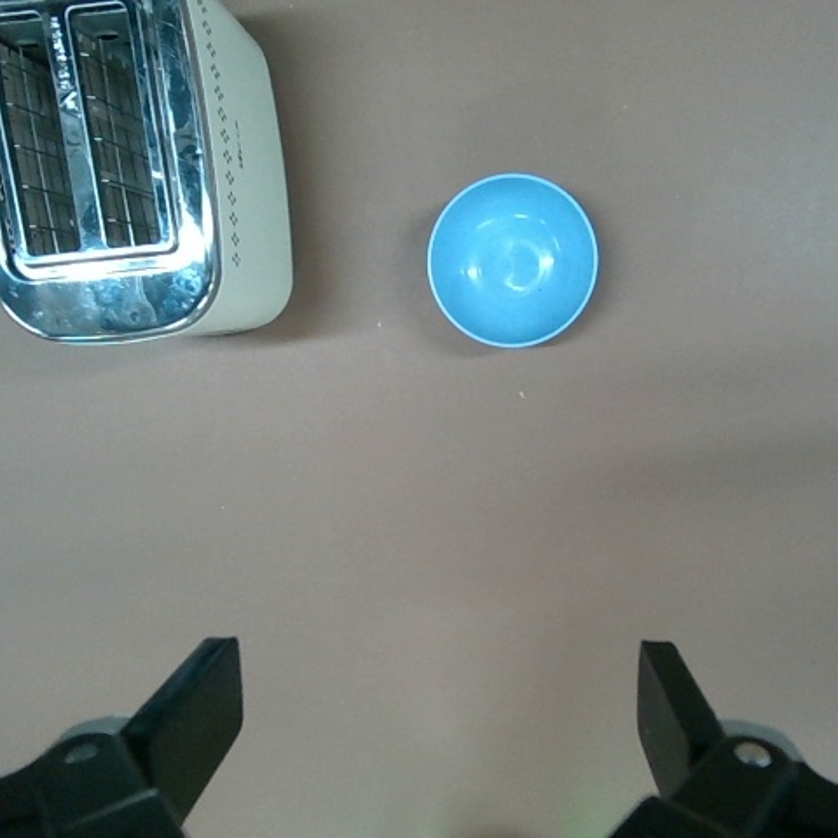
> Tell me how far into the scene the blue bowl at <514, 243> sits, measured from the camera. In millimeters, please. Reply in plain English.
The blue bowl at <514, 243> lies at roughly 564 millimeters from the camera.
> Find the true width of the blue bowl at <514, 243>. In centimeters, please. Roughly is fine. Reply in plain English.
The true width of the blue bowl at <514, 243> is 14 centimeters.
